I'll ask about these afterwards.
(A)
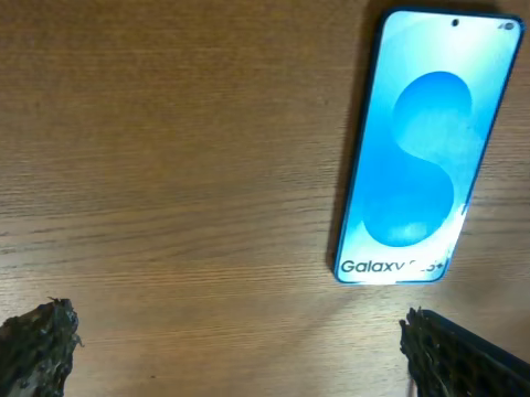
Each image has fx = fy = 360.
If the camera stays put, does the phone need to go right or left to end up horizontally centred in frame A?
left
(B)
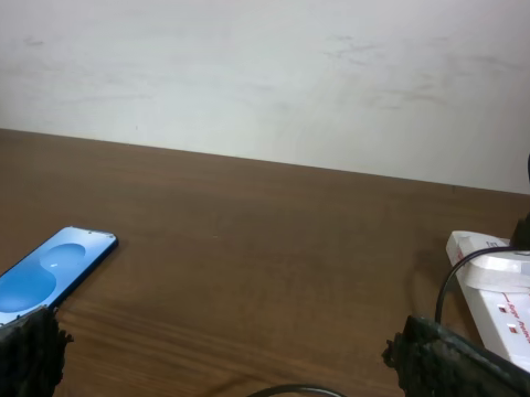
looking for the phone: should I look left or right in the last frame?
left
